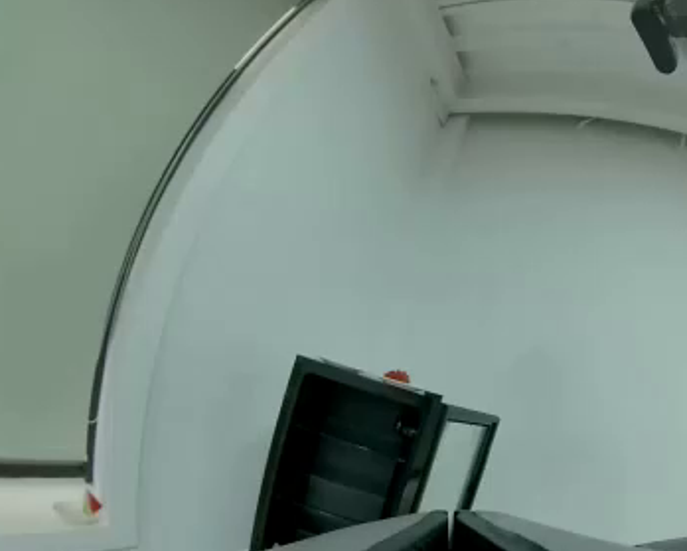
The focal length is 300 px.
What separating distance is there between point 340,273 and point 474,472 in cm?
97.3

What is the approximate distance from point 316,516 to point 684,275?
5.873ft

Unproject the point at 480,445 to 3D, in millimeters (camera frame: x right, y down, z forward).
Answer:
(410, 525, 755)

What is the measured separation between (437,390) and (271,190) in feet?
3.40

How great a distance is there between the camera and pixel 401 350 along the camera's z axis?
1.39 m

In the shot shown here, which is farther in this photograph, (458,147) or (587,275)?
(458,147)

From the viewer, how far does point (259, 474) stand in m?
1.05

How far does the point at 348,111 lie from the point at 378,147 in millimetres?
232

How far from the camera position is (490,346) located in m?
1.16

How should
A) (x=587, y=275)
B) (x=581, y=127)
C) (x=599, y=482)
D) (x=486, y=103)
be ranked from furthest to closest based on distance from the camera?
(x=486, y=103) > (x=581, y=127) > (x=587, y=275) > (x=599, y=482)

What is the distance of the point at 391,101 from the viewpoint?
148.6cm

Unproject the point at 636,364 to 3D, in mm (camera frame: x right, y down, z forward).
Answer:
(1132, 281, 762)

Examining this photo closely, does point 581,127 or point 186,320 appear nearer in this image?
point 186,320

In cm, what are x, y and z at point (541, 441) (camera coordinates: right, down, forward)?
(75.9, 63.3, 86.0)

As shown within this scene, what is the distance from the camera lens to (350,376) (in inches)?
27.90

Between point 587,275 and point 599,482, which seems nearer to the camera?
point 599,482

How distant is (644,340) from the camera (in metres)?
0.78

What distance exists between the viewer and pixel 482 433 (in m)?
0.76

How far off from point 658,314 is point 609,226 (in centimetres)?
48.3

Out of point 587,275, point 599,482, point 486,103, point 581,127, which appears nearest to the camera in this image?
point 599,482

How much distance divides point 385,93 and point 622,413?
1.79 metres

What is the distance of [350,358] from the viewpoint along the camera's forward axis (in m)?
1.43

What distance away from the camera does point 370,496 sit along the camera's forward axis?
753 millimetres
